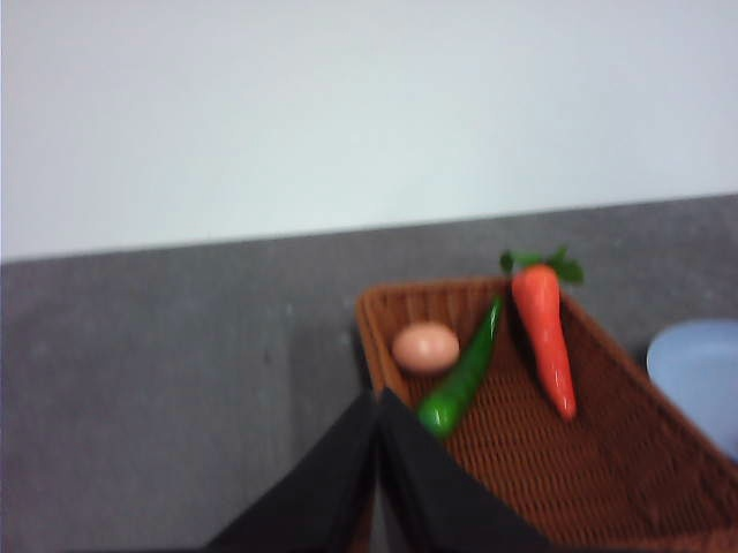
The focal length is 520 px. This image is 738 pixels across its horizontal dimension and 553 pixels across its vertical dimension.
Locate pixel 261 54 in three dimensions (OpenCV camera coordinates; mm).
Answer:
(-142, -272, 643)

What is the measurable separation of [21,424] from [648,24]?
877 mm

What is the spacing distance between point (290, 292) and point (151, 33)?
1.110 feet

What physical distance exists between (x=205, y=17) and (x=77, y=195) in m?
0.274

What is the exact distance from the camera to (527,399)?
0.436 m

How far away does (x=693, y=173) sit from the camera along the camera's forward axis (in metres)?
0.875

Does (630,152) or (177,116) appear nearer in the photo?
(177,116)

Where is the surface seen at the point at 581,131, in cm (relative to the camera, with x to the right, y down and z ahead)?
(30.7, -21.9, 79.1)

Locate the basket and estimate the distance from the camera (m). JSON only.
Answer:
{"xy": [554, 438], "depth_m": 0.400}

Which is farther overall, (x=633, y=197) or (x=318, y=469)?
(x=633, y=197)

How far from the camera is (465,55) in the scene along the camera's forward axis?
0.699 m

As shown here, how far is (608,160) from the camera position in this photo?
2.708 ft

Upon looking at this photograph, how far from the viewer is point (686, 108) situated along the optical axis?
2.664 feet

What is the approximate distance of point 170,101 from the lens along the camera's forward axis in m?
0.644

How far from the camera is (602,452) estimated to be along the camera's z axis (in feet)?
1.266

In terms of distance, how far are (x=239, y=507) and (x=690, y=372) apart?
0.400 metres

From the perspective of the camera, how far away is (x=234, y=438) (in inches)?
16.37
